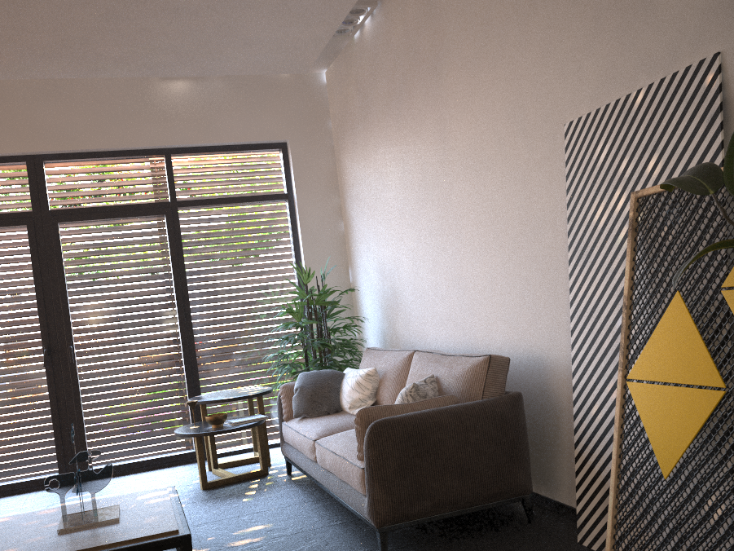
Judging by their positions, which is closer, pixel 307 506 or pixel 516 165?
pixel 516 165

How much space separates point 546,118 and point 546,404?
1.53 metres

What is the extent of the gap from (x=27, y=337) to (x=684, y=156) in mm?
5521

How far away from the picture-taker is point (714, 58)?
2693 mm

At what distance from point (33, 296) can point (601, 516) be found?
5116 mm

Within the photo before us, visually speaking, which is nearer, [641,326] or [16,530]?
[641,326]

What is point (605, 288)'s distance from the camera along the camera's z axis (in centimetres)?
326

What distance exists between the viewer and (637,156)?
121 inches

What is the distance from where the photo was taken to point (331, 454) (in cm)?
419

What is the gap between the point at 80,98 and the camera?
640 cm

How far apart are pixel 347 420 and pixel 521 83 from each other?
7.97 ft

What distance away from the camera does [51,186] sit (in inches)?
253

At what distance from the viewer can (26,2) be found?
15.2 feet

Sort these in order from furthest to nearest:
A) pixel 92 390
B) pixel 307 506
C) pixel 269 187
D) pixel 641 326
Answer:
pixel 269 187 → pixel 92 390 → pixel 307 506 → pixel 641 326

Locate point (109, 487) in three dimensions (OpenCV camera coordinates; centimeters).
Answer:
(-215, 177, 588)

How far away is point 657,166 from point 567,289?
0.90 metres

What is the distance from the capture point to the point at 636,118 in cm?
308

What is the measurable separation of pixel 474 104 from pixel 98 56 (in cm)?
308

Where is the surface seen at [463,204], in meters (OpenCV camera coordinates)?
(0.62, -0.46, 4.68)

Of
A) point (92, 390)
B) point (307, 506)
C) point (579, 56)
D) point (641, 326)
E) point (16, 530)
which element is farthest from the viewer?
point (92, 390)

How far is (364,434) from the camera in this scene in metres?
3.69

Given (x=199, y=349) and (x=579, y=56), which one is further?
(x=199, y=349)

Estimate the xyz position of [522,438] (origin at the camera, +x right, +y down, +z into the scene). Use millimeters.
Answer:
(824, 866, 3796)
